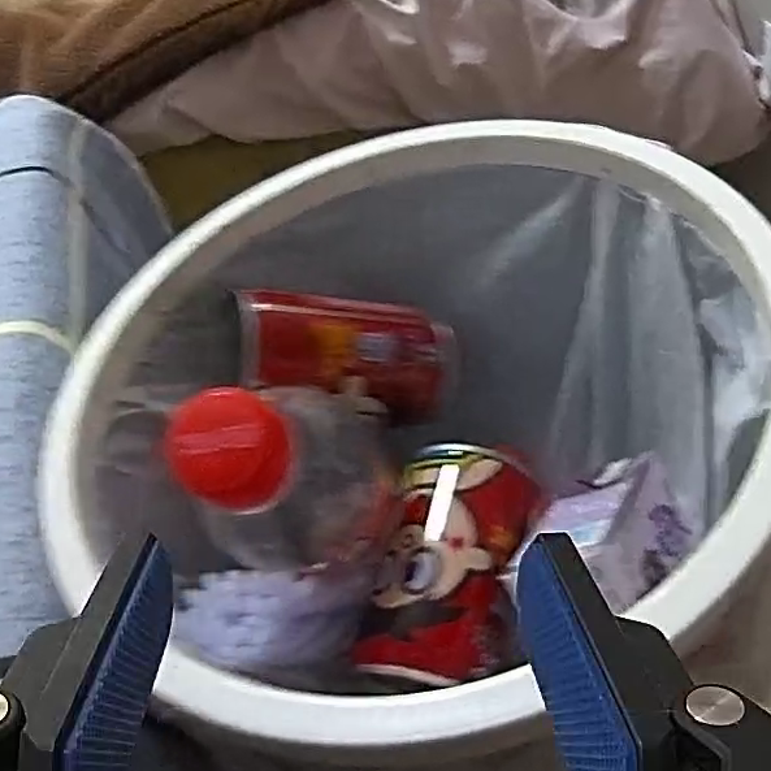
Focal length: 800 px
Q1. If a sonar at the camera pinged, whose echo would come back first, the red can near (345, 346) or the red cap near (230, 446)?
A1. The red cap.

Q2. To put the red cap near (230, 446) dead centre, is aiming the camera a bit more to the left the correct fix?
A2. Yes.

